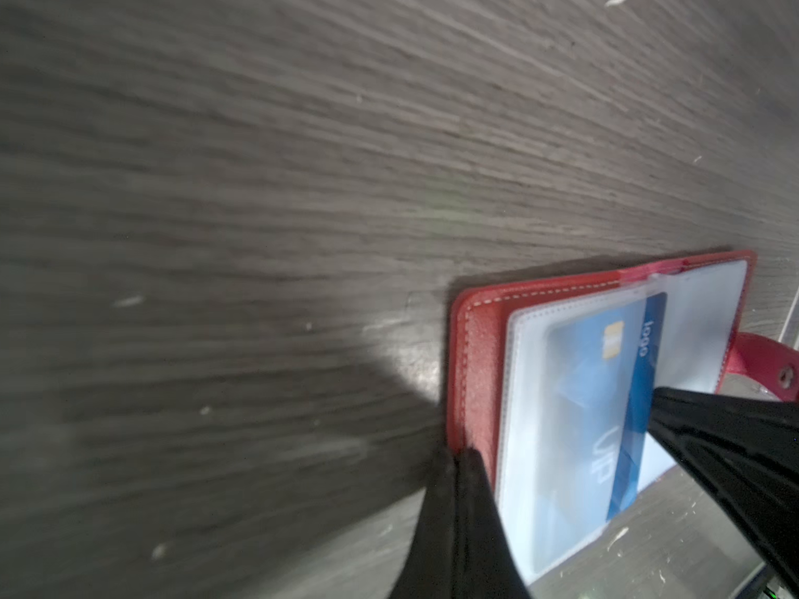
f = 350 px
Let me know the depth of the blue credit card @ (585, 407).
10.7 centimeters
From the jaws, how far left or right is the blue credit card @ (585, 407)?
4.3 centimeters right
